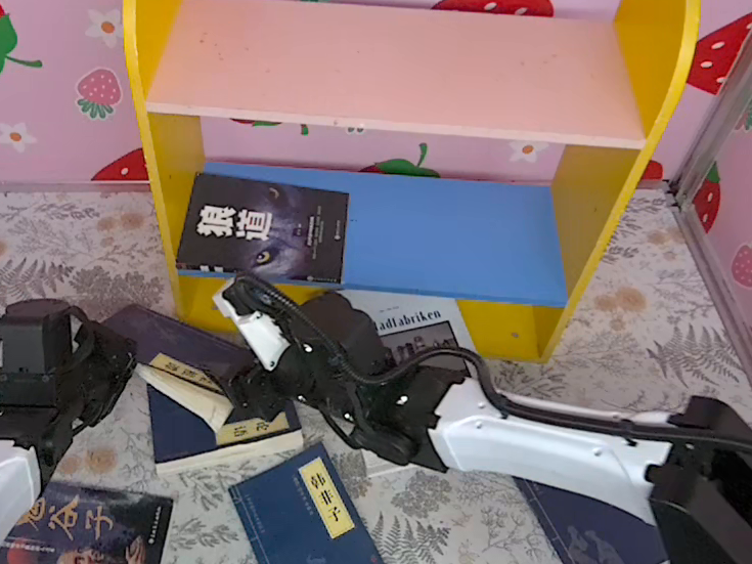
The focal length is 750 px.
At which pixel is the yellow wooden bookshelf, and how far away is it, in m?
(192, 60), 0.793 m
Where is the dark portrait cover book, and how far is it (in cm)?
(90, 557), 84.9 cm
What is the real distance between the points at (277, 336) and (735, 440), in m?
0.381
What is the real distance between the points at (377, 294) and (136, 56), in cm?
41.0
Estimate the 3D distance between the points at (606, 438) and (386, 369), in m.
0.197
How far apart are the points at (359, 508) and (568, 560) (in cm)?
24.3
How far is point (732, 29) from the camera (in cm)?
106.5
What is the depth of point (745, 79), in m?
1.087
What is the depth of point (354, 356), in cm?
62.1
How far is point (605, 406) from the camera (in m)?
0.984
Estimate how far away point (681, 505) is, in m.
0.452
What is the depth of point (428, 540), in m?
0.873
